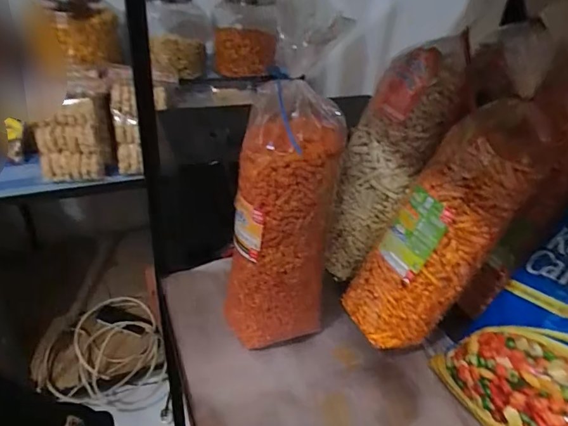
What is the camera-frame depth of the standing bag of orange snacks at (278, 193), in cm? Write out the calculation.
Edges: (302, 79), (265, 347)
Real size across the view ≈ 41.0 cm
Size in pixels = √((302 − 265)² + (347 − 79)²) = 271 px
Focal length ≈ 450 px
Depth = focal length × real size ÷ size in pixels = 450 × 41.0 ÷ 271 = 68.1 cm
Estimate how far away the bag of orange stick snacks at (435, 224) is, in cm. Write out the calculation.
Edges: (537, 105), (367, 340)
Real size across the view ≈ 42.5 cm
Size in pixels = √((537 − 367)² + (340 − 105)²) = 290 px
Depth = focal length × real size ÷ size in pixels = 450 × 42.5 ÷ 290 = 65.9 cm
